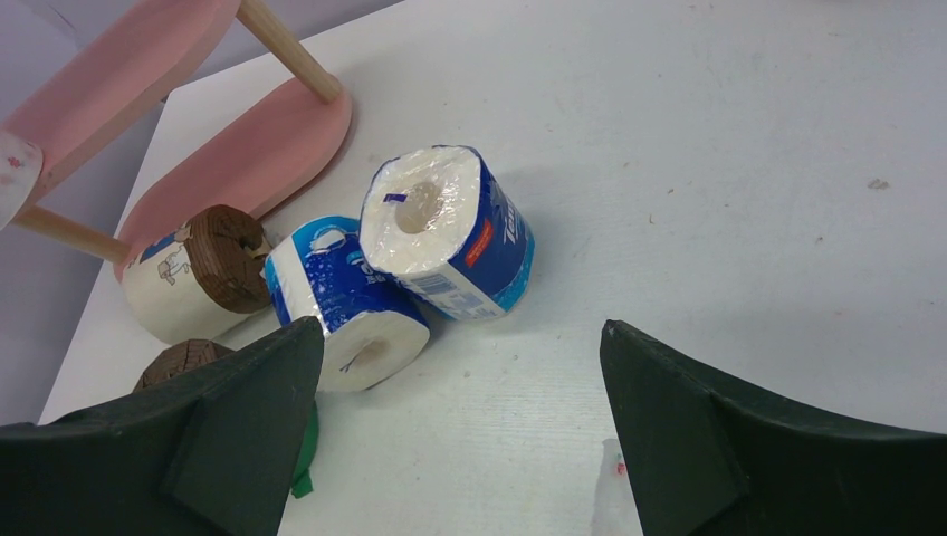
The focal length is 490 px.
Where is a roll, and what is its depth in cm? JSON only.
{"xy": [445, 237], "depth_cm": 32.2}
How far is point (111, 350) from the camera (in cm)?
62.4
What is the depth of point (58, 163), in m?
0.441
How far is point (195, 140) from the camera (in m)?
0.741
